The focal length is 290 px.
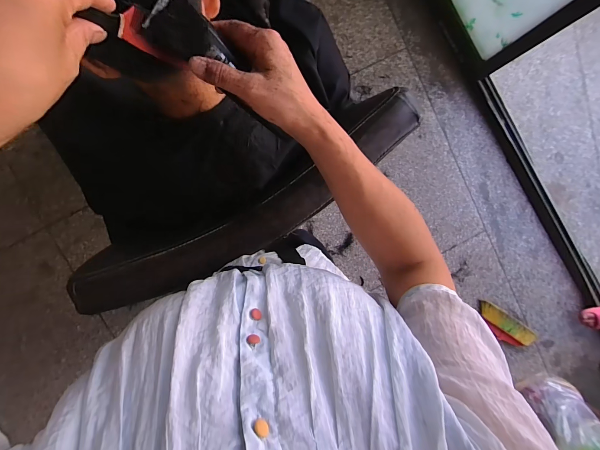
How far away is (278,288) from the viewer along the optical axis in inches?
11.23

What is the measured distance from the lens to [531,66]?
4.497 ft

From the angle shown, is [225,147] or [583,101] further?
[583,101]

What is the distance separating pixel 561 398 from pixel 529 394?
0.374 feet

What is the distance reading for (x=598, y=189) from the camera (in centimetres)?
146.5

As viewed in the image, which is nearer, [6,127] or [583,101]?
[6,127]

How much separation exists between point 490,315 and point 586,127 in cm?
103.3

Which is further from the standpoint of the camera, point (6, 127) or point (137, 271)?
point (137, 271)

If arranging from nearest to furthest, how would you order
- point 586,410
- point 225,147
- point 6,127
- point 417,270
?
point 6,127 < point 417,270 < point 225,147 < point 586,410

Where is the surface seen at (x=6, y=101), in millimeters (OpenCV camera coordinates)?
(-154, -65, 152)

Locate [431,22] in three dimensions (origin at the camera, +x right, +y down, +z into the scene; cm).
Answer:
(59.4, -91.8, 130.9)

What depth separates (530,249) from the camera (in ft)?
4.683

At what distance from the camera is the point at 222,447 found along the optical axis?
0.176 meters

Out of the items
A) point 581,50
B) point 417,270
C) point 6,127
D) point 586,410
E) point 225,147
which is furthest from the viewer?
point 581,50

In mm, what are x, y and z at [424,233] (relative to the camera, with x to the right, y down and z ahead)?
(137, 9, 318)

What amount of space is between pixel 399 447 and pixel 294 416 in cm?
6.7

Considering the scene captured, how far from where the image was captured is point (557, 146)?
1403mm

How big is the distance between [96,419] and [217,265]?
247 millimetres

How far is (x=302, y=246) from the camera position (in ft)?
1.654

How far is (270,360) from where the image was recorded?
0.747 feet

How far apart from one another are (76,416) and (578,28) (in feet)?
7.040

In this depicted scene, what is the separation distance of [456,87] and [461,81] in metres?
0.038

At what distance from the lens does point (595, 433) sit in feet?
3.788
